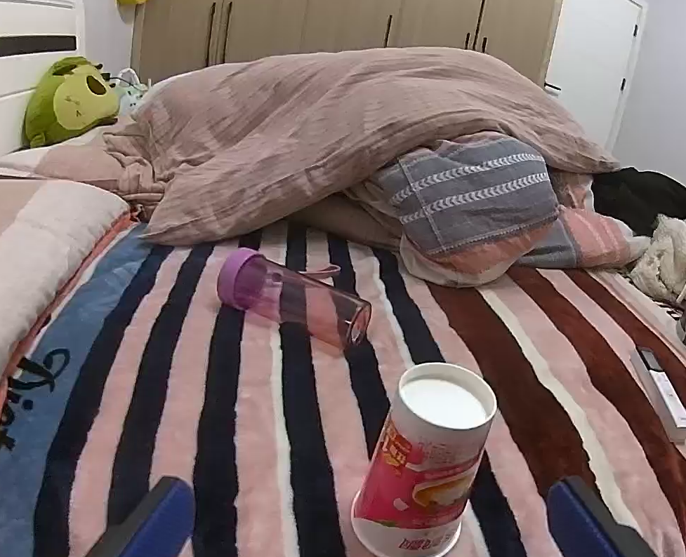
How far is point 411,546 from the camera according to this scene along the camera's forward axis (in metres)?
0.232

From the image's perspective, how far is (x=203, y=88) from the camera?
765 mm

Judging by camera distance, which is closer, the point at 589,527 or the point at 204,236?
the point at 589,527

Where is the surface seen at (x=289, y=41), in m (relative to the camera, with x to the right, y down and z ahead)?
(-0.271, -1.177, 1.873)

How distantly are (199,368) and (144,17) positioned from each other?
83.98 inches

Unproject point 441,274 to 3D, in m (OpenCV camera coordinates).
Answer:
(0.139, -0.007, 0.603)

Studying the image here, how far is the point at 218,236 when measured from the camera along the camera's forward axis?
63.3 cm

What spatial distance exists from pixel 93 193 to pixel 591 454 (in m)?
0.762

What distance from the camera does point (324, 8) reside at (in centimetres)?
180.4

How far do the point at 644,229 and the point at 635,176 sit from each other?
0.156m

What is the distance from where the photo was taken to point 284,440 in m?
0.323

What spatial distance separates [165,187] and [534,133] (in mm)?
687

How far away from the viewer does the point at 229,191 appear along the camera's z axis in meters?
0.632

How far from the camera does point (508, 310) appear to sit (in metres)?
0.547

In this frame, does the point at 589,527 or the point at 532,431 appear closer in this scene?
the point at 589,527

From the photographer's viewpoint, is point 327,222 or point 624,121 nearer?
point 327,222

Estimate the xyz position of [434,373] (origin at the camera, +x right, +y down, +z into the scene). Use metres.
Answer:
(0.053, 0.054, 0.237)

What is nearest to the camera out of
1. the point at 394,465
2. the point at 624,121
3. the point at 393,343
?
the point at 394,465

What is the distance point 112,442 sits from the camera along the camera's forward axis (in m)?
0.293

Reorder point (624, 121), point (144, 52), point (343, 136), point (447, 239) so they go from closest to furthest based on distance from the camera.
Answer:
1. point (447, 239)
2. point (343, 136)
3. point (144, 52)
4. point (624, 121)

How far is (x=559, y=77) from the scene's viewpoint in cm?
253.6

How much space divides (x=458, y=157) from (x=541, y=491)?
47.2 cm

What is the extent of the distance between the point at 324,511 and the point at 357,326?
0.687ft
